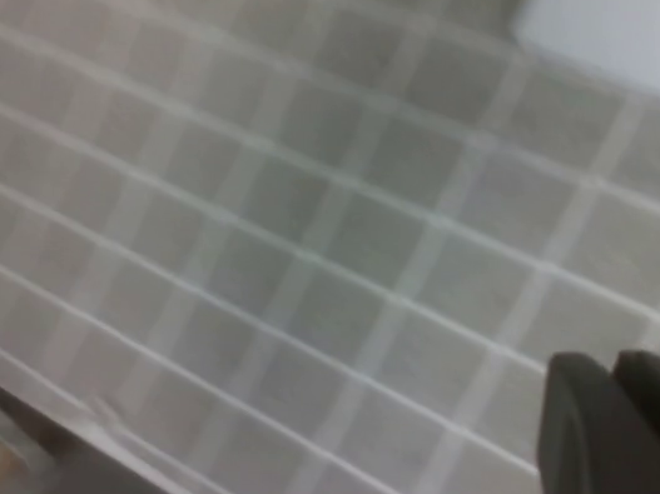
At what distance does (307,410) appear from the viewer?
0.343m

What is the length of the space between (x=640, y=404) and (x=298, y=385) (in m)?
0.272

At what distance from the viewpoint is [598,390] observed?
8.8 cm

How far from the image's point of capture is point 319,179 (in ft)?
1.136

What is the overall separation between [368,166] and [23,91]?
0.642ft

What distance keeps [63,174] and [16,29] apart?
0.085 meters

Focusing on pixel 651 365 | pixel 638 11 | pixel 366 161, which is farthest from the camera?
pixel 366 161

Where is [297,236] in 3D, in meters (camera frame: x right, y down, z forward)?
(-0.015, -0.005, 0.348)

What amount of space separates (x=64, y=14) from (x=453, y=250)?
0.785 ft

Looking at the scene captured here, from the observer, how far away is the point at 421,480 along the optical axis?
32.6 cm

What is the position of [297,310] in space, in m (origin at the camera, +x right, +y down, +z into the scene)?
(-0.015, 0.029, 0.346)

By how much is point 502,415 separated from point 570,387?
8.81 inches

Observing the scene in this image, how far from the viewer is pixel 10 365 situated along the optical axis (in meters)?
0.395

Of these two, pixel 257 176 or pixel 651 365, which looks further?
pixel 257 176

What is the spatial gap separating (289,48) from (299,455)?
0.189m

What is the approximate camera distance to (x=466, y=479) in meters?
0.320

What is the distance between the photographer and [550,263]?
0.315 meters

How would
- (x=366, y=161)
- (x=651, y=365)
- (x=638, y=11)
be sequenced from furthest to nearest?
1. (x=366, y=161)
2. (x=638, y=11)
3. (x=651, y=365)

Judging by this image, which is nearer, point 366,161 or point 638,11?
point 638,11

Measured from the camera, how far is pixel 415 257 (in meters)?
0.331

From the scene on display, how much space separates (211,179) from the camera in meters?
0.364

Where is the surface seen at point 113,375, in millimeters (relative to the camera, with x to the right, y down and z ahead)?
(-108, 65, 375)

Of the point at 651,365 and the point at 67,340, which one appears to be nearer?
the point at 651,365
